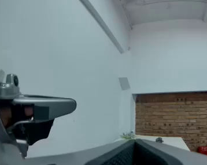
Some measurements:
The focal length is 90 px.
The white table at 169,142 lies at roughly 626 millimetres from the camera.
The camera sees the surface at 91,41 at a depth of 969 millimetres.
The range from the camera to the surface at 196,89 is 778 millimetres.
Measured point to point, the surface at 116,121 and the white table at 169,142 are 766 millimetres apart.
Between the surface at 143,19 and the surface at 116,121, the more distant from the lens is the surface at 143,19.
Depth-wise, of the surface at 75,110 and the surface at 151,100, the nearer is the surface at 75,110.
The surface at 143,19 lies at a distance from the surface at 196,89 of about 1888 millimetres.
